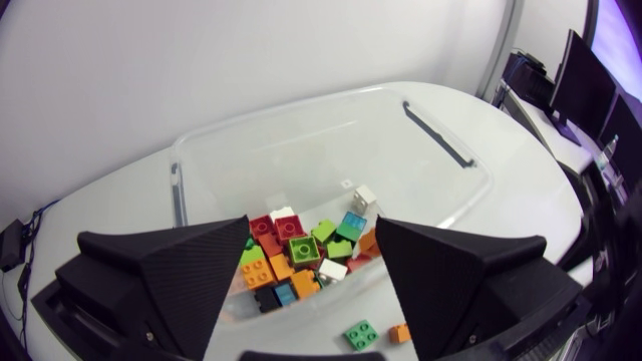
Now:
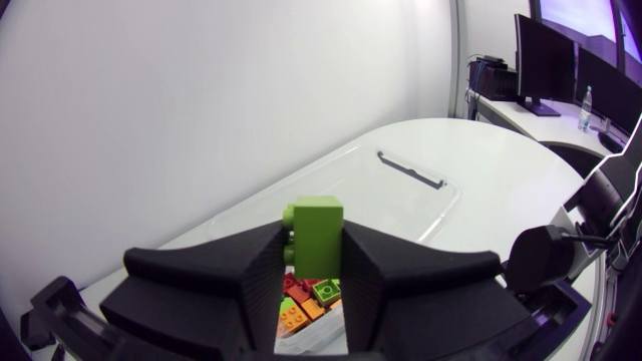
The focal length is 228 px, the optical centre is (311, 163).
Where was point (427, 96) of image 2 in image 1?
[459, 69]
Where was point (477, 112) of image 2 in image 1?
[502, 104]
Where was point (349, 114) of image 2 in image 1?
[375, 58]
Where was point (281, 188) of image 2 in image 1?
[277, 111]
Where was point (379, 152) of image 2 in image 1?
[405, 102]
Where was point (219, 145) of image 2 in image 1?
[222, 57]
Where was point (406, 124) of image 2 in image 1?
[432, 88]
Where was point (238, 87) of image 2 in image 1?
out of view
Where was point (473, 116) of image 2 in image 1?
[498, 106]
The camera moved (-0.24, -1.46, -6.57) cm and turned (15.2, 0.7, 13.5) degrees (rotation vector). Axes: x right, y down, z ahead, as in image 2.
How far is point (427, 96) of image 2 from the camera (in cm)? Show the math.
Same point in image 1: (459, 69)
Lens distortion: too large to triangulate
Estimated depth ≈ 107.9 cm
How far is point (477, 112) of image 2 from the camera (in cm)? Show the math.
Same point in image 1: (502, 104)
Lens distortion: too large to triangulate
Estimated depth ≈ 116.7 cm
